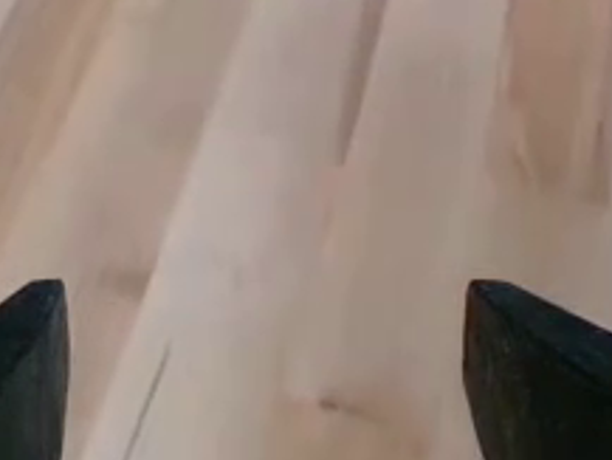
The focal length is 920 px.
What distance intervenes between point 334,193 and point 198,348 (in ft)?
0.224

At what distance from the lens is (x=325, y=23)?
32.9 centimetres

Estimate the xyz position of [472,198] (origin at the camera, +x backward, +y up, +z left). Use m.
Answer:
(-0.305, 0.010, -0.052)

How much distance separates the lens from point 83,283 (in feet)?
0.862

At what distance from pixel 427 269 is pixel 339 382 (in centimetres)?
4.7

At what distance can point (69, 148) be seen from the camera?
0.283 metres

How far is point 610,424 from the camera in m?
0.081

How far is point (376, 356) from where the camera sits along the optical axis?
0.271 meters

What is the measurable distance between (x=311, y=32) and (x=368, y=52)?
21 mm

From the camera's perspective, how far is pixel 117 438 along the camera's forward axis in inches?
9.61

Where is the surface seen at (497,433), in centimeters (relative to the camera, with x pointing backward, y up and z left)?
(-10.2, -2.1, -2.0)

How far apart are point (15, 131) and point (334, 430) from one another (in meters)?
0.132

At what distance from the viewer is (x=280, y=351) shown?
0.266 meters

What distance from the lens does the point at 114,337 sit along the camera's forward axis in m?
0.257

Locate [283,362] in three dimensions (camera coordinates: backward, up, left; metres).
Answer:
(-0.264, -0.037, 0.007)

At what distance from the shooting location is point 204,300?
0.880 feet

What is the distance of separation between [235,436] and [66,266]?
6.8 cm
